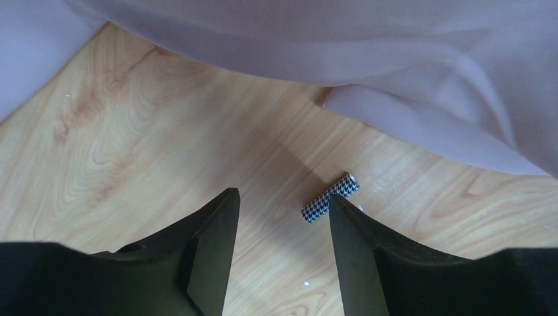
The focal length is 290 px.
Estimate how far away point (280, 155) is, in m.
0.16
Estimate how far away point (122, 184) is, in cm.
17.5
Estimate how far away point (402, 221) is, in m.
0.16
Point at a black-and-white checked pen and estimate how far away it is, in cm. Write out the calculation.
Pixel: (345, 187)
Endpoints: (304, 218), (355, 179)
Size in the image = √((355 - 304)² + (218 - 179)²) = 64 px
Actual size ≈ 3.8 cm
Depth = focal length · actual size / size in the image = 290 · 3.8 / 64 = 17.2 cm
